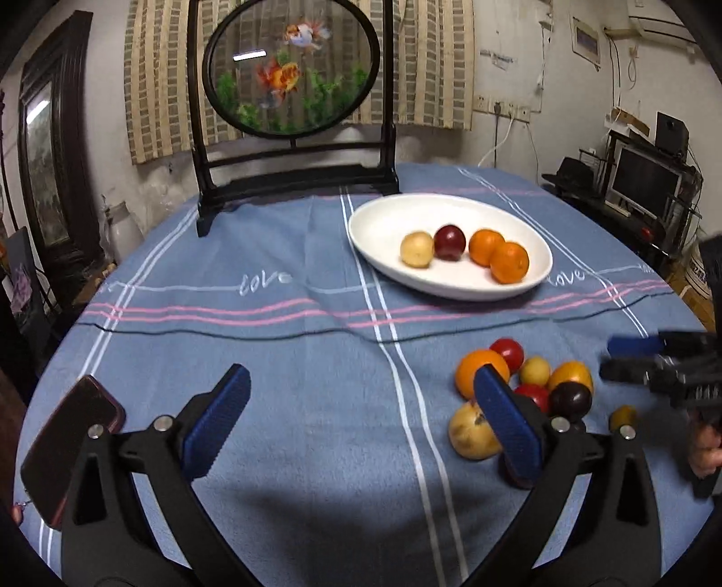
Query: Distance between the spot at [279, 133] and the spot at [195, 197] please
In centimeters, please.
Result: 27cm
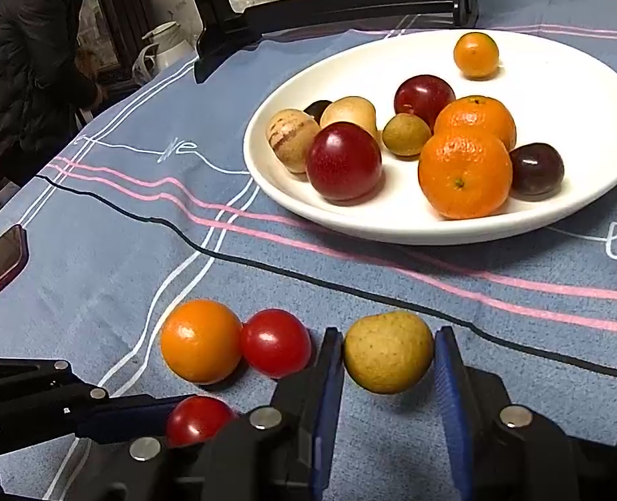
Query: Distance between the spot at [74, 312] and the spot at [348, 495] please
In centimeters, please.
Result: 22cm
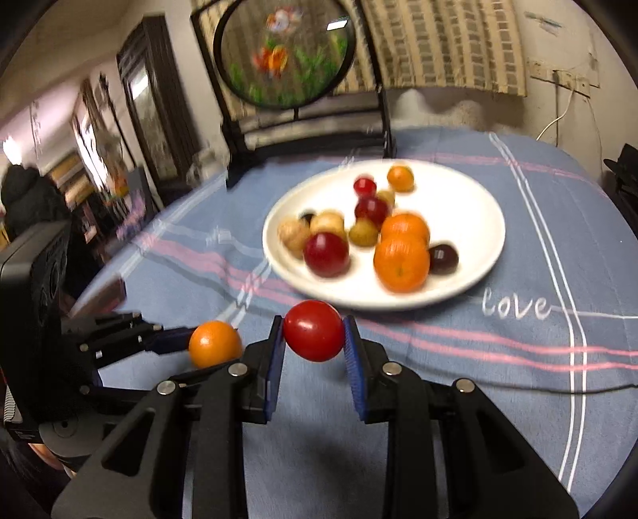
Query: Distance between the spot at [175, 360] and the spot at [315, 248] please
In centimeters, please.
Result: 17cm
